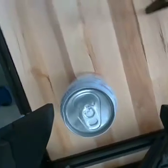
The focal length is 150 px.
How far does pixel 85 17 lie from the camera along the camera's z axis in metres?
0.253

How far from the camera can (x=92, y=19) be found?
25.3cm

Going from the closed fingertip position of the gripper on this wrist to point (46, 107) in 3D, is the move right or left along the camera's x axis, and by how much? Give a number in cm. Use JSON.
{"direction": "left", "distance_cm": 4.4}

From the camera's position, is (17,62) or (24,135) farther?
(17,62)

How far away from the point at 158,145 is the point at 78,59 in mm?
200

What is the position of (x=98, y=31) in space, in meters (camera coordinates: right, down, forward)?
(0.025, -0.090, 0.257)

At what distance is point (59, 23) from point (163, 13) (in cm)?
17.9

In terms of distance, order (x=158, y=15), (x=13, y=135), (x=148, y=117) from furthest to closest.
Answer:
(x=148, y=117)
(x=158, y=15)
(x=13, y=135)

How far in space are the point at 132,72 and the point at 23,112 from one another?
8.26 inches

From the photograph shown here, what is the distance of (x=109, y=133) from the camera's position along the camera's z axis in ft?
0.944

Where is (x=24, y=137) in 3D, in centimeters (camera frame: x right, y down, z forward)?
(-2.7, 2.5, 7.2)

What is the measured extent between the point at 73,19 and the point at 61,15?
21 millimetres

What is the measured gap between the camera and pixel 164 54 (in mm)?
260

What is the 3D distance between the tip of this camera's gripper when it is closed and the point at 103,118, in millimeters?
52

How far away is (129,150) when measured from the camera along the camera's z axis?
27.7 centimetres

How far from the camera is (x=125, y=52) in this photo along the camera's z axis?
0.261 metres

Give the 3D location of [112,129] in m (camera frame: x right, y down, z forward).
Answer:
(0.055, 0.087, 0.286)

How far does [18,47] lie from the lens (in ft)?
0.869

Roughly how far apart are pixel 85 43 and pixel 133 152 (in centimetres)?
21.7

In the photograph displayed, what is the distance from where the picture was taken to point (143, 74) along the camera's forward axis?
0.268m

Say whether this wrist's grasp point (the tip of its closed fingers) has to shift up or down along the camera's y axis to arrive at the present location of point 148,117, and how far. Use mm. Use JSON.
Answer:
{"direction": "down", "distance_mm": 47}

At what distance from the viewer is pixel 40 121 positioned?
0.086 m

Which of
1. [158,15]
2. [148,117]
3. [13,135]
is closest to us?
[13,135]

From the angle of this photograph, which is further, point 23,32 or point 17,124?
point 23,32

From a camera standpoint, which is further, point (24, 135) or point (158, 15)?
point (158, 15)

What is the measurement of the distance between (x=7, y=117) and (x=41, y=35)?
40.87 inches

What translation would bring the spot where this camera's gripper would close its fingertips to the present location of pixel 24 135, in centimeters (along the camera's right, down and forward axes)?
(-4.7, 0.5, -3.6)
